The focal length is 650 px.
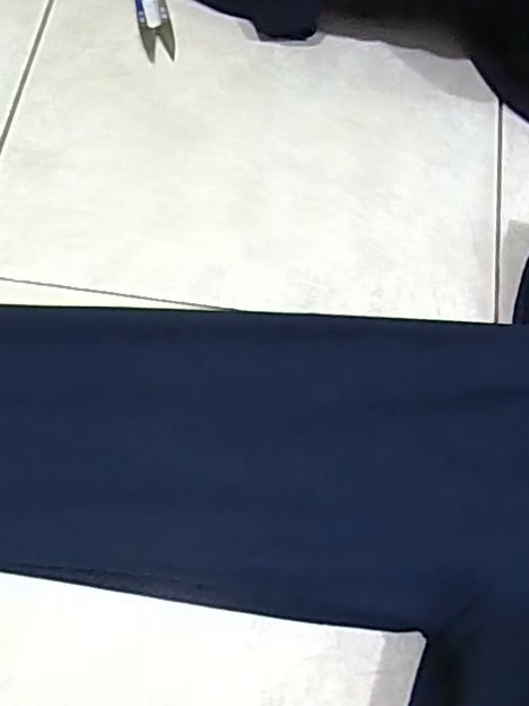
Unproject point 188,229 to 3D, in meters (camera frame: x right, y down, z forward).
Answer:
(-0.059, -0.096, 0.499)

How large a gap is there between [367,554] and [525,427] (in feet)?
0.451

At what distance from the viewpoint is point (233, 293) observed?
479 mm

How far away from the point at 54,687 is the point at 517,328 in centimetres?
38.1

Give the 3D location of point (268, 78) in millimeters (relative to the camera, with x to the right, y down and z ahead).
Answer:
(3, -233, 547)

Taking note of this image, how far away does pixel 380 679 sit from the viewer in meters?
0.395

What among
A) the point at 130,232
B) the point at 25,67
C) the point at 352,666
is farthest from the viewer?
the point at 25,67

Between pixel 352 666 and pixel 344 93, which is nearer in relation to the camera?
pixel 352 666

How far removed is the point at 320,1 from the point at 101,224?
26.7 cm

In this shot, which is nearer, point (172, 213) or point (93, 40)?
point (172, 213)

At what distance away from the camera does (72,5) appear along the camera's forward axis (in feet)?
1.880

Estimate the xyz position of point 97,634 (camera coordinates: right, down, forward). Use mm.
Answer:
(-102, 172, 401)

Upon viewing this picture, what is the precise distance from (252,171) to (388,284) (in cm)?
14.3

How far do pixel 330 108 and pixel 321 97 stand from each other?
1.3 cm

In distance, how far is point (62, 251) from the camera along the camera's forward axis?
492mm

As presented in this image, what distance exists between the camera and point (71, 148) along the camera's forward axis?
52.4 centimetres

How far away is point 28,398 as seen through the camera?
427 millimetres

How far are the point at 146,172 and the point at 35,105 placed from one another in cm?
11.3

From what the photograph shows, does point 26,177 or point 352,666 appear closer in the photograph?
point 352,666

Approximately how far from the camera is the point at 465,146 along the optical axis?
0.527 meters

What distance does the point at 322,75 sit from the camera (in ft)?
1.794

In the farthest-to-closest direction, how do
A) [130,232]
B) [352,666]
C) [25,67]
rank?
[25,67]
[130,232]
[352,666]

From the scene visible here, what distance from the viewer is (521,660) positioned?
378mm
